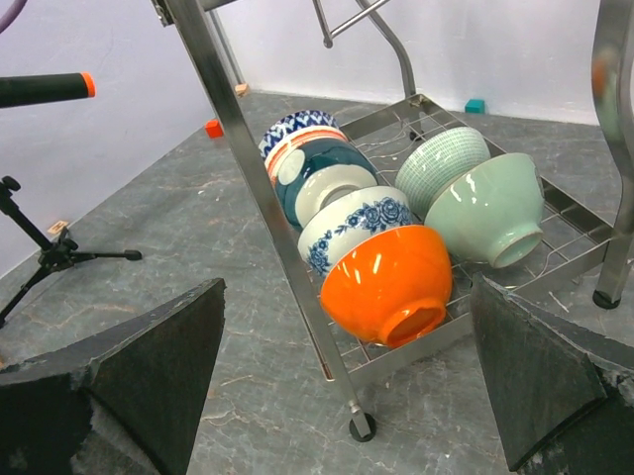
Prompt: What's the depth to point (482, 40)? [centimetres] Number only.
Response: 63.0

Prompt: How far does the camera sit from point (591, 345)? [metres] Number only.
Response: 0.081

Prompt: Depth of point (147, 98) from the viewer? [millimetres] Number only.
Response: 887

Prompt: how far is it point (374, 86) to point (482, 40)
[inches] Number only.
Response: 9.0

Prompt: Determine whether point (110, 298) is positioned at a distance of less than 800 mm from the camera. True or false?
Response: True.

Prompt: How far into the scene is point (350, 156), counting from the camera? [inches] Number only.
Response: 17.5

